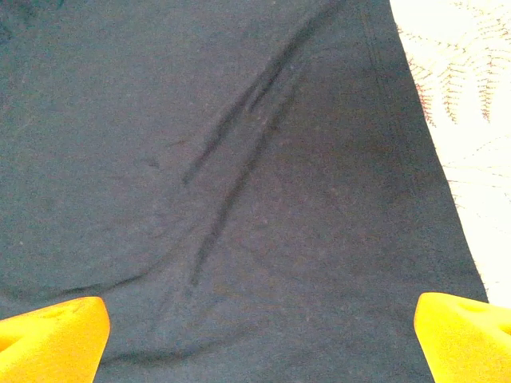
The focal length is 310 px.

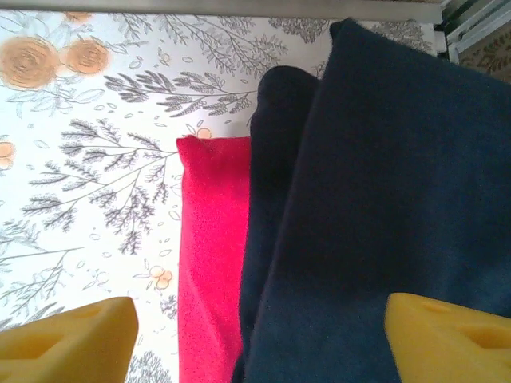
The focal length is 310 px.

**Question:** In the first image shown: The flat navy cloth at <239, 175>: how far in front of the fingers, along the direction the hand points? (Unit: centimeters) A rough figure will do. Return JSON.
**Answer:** {"estimate_cm": 17}

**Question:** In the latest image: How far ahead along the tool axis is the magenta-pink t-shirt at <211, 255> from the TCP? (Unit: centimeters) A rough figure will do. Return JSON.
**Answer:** {"estimate_cm": 6}

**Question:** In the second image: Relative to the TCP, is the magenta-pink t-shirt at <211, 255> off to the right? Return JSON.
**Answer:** {"estimate": false}

